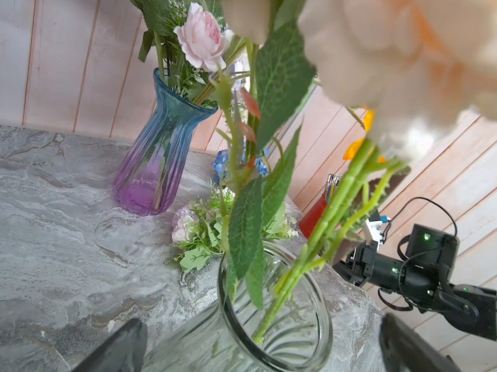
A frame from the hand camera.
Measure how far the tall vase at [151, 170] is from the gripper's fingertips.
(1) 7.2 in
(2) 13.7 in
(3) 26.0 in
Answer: 2
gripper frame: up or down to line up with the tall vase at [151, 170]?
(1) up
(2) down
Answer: 2
